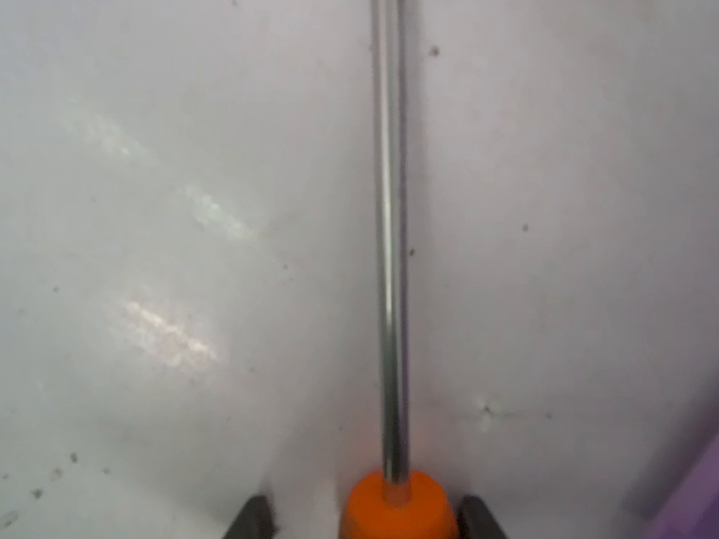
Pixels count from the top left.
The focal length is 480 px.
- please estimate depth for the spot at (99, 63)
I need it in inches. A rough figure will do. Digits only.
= 3
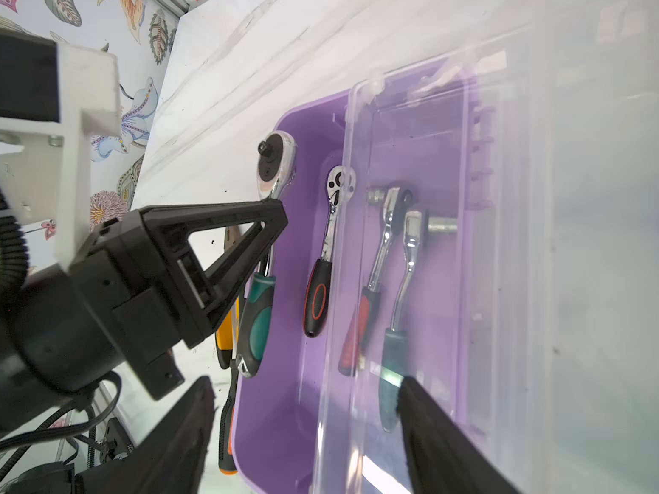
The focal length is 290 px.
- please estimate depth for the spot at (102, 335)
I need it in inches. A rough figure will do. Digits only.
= 5
